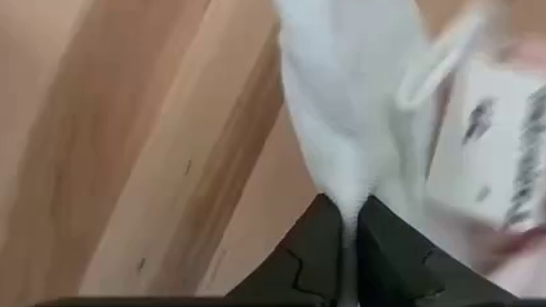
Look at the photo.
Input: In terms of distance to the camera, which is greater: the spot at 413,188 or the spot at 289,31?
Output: the spot at 413,188
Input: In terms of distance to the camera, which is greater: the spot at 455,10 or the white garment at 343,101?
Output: the spot at 455,10
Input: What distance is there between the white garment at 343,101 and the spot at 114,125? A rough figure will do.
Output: around 109 millimetres
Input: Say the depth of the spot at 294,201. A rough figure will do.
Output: around 171 millimetres
